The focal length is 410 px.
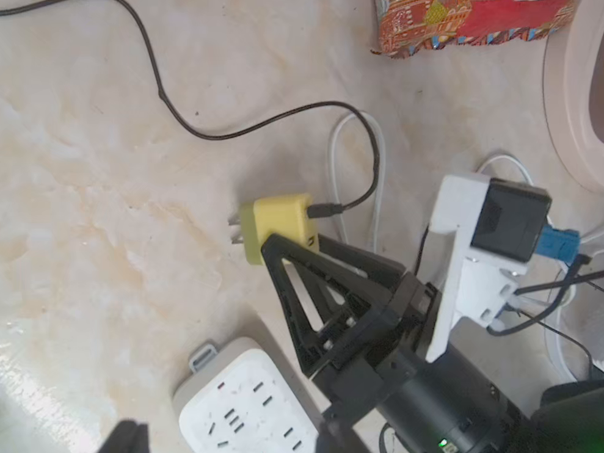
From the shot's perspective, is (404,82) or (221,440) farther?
(404,82)

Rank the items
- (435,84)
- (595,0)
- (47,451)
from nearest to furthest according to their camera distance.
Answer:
1. (47,451)
2. (435,84)
3. (595,0)

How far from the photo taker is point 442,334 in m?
0.242

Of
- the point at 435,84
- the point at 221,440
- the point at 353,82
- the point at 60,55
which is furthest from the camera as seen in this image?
the point at 435,84

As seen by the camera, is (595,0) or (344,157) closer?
(344,157)

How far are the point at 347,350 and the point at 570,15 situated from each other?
0.360 metres

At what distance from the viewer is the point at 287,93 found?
1.013 ft

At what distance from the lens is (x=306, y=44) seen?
0.312 meters

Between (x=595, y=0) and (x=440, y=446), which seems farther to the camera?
(x=595, y=0)

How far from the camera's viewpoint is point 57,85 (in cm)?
22.4

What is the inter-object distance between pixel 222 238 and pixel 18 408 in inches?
6.51

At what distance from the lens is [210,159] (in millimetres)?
282

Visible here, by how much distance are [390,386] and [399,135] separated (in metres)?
0.208

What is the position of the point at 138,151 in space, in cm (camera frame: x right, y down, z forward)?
(-10.9, -4.6, 25.5)

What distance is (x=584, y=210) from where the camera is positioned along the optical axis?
0.495m

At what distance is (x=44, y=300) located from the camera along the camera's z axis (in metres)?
0.235

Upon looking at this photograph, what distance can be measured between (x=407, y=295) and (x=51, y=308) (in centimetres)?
21.1

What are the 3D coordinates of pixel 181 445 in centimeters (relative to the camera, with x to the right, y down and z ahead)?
(-8.8, 14.6, 29.5)

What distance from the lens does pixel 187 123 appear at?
0.270 metres

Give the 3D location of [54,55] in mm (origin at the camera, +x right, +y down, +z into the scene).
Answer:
(-152, -99, 221)

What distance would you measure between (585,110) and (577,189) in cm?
8.2

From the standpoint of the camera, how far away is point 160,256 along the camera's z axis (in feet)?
0.890

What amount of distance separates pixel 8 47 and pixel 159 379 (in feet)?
0.740
